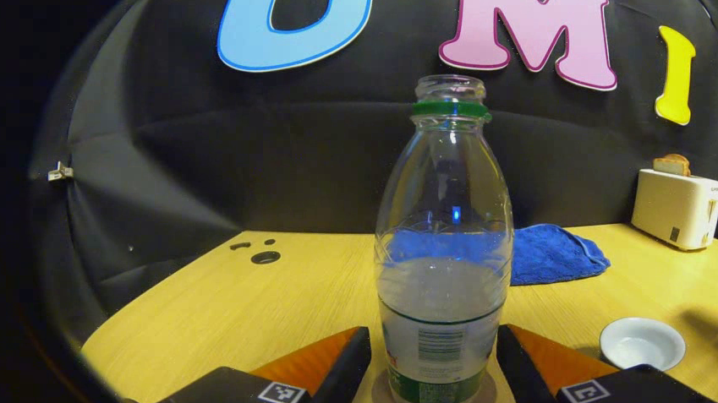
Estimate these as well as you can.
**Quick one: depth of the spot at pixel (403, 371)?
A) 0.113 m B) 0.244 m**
A)

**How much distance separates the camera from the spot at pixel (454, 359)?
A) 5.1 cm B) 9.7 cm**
B)

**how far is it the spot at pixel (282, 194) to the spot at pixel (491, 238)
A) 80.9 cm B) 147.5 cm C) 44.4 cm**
C)

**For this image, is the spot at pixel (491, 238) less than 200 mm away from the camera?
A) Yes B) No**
A)

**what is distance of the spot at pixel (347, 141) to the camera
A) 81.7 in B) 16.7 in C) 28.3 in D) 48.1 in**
B)

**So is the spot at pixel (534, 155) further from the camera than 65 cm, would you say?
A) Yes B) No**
B)

